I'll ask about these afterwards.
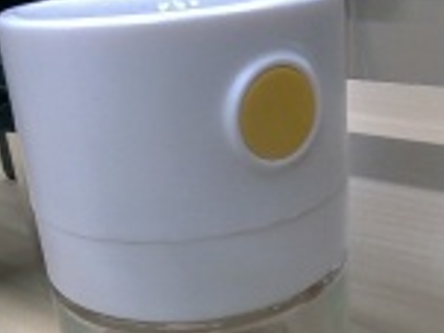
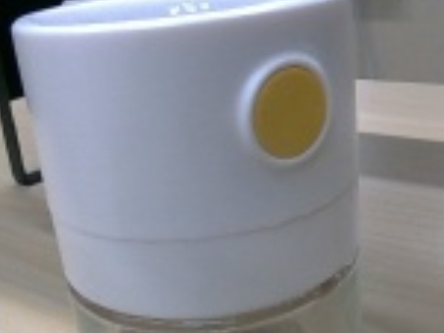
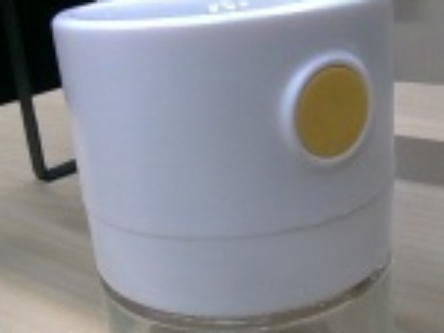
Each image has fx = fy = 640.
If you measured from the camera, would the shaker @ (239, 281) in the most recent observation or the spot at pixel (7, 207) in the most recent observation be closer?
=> the shaker @ (239, 281) in the most recent observation
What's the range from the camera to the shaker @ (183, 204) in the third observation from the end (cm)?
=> 9.1 cm
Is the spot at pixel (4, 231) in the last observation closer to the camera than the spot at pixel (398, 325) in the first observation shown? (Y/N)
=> N
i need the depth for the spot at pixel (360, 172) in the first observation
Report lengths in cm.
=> 40.9 cm
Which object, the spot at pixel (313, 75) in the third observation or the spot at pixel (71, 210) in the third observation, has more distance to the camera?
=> the spot at pixel (71, 210) in the third observation
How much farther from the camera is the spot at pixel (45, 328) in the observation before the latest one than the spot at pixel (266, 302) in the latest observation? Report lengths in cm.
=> 17.2 cm
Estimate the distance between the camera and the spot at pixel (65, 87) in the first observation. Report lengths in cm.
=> 8.8 cm
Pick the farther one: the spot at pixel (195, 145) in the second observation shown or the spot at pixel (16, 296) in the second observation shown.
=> the spot at pixel (16, 296) in the second observation shown
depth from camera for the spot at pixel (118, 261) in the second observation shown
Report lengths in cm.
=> 10.0 cm
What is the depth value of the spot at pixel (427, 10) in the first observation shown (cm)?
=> 170.4 cm
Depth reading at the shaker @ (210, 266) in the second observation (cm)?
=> 9.8 cm
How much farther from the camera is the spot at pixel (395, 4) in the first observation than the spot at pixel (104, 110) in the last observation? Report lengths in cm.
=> 165.0 cm
